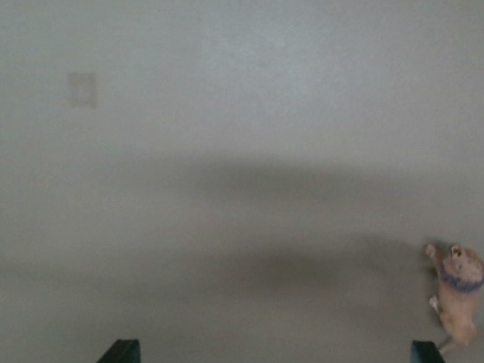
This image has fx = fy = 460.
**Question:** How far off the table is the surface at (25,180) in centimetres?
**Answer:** 0.0 centimeters.

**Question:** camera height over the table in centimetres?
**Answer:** 40.1 centimeters.

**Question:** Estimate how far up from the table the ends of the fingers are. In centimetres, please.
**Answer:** 24.8 centimeters.

